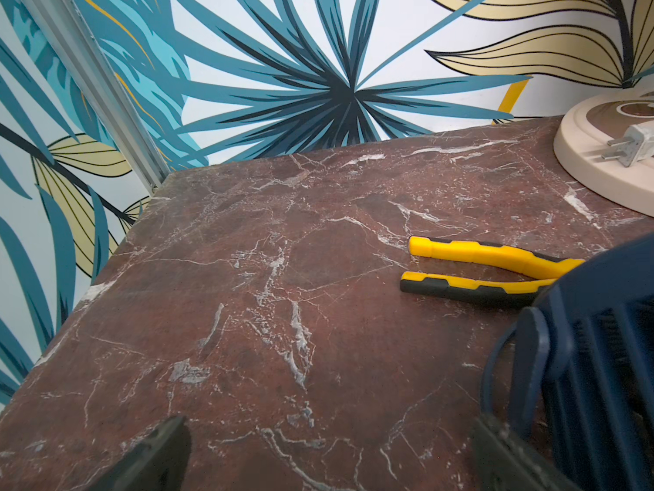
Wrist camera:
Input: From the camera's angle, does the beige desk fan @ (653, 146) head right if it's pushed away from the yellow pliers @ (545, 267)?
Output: yes
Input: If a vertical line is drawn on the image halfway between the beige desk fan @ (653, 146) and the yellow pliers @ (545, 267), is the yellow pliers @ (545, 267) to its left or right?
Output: left
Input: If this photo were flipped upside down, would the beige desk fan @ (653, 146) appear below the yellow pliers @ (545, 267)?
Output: yes
